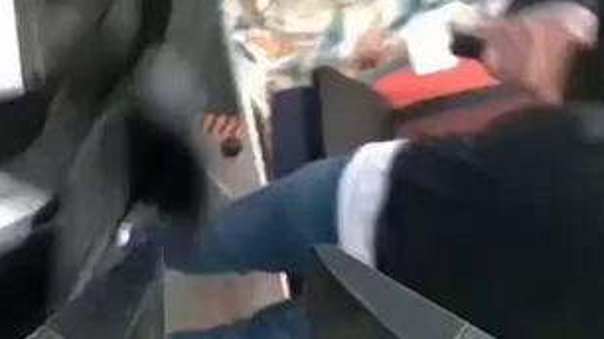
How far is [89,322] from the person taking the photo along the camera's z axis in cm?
7.2

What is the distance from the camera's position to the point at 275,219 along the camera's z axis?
1096 millimetres

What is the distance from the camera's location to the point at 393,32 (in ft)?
7.843

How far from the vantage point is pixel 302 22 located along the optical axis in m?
2.509

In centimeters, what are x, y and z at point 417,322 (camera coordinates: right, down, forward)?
(1.3, 1.8, 7.9)

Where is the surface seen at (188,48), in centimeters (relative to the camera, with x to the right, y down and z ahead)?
(-2.4, -2.6, 13.4)

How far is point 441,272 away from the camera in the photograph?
34.10 inches

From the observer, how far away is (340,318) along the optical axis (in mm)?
90

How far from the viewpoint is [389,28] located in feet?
7.853

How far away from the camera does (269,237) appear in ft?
3.627

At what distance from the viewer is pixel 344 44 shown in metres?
2.465
